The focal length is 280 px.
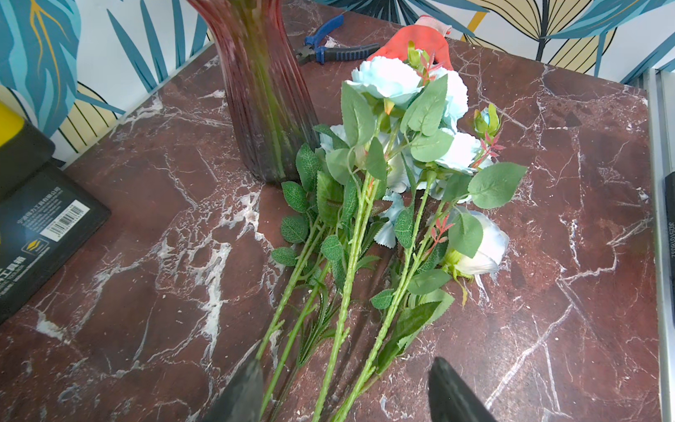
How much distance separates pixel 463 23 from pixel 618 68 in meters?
0.274

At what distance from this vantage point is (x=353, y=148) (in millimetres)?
245

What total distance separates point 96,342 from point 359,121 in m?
0.326

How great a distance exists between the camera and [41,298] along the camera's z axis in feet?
1.005

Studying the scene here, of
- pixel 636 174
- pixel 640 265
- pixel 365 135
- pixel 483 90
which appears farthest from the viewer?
pixel 483 90

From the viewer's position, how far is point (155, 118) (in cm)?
43.5

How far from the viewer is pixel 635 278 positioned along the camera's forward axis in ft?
0.950

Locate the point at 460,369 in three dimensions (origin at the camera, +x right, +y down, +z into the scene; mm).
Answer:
(116, 139, 258)

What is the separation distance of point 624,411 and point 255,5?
1.423ft

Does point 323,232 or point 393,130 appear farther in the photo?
point 323,232

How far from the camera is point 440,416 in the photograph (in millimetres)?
80

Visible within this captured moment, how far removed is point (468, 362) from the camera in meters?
0.260

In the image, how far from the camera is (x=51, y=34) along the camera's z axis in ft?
1.204

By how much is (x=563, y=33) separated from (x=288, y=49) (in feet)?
1.652

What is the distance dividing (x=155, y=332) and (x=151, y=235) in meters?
0.110

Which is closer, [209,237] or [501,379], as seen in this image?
[501,379]

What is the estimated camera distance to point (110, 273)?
31.8cm

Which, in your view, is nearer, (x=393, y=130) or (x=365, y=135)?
(x=365, y=135)

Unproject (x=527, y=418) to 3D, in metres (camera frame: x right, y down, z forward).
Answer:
(0.166, 0.169, 0.237)

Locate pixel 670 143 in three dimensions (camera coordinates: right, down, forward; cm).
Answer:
(46.4, -8.9, 37.3)

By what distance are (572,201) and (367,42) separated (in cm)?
40.6

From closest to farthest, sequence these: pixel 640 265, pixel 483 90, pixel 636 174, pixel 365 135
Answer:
pixel 365 135 → pixel 640 265 → pixel 636 174 → pixel 483 90

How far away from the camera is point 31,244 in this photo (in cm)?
28.3
